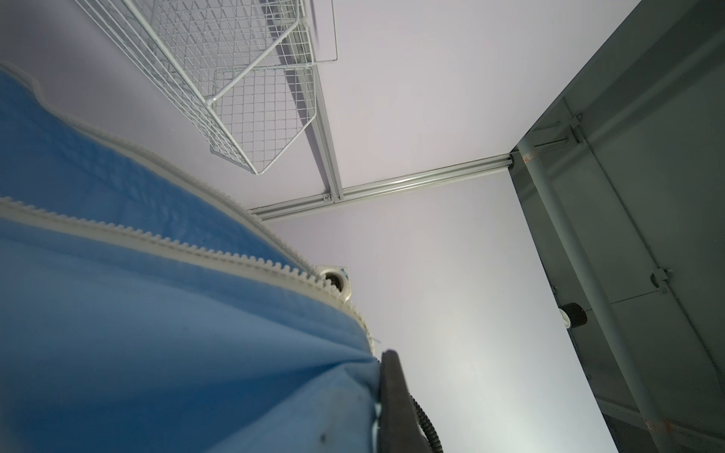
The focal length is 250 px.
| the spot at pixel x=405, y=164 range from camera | 702mm |
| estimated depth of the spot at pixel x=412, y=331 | 687mm |
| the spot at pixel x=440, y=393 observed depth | 654mm |
